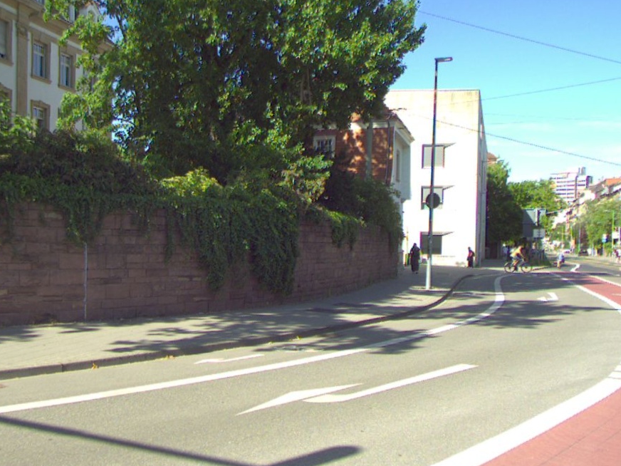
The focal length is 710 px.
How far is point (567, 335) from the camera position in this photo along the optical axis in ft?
46.8

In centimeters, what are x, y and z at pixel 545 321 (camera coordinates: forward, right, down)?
(1714, 537, 193)

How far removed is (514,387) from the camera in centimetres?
875

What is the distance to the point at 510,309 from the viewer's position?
20.6m

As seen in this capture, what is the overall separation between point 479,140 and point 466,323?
1773 inches

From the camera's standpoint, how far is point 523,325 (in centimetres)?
1622

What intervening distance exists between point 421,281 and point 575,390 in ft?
76.3

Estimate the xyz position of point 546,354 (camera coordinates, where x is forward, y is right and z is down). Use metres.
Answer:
(11.72, 3.69, 1.80)

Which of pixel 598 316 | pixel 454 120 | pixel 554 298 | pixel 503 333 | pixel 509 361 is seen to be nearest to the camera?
pixel 509 361

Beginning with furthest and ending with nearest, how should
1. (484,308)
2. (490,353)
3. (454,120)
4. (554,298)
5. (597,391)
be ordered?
(454,120)
(554,298)
(484,308)
(490,353)
(597,391)

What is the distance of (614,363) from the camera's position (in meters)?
10.9

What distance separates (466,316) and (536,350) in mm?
6496

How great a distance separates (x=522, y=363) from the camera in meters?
10.6

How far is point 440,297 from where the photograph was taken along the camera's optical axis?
23733 mm

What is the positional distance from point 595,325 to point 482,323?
2.27m

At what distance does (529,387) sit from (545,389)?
154mm

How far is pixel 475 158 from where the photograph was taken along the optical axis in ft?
196

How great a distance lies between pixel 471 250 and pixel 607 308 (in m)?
39.1

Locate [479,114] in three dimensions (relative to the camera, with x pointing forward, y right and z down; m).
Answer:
(59.62, 13.69, -8.92)

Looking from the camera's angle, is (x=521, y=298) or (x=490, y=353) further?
(x=521, y=298)

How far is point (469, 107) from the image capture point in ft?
196

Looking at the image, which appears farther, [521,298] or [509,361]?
[521,298]

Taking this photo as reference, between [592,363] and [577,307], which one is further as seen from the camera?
[577,307]
